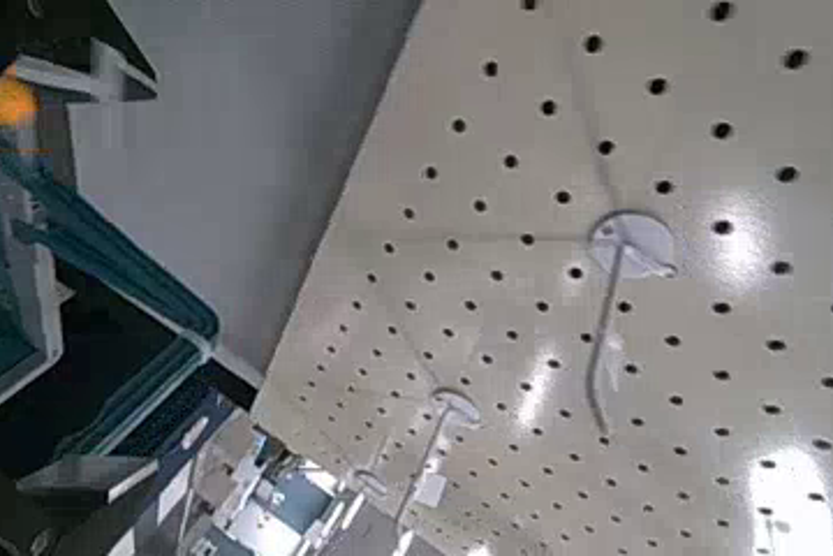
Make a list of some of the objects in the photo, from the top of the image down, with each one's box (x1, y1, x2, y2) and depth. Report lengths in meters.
- white pegboard hook: [585, 211, 678, 436], 0.223 m
- white pegboard hook: [396, 387, 481, 533], 0.345 m

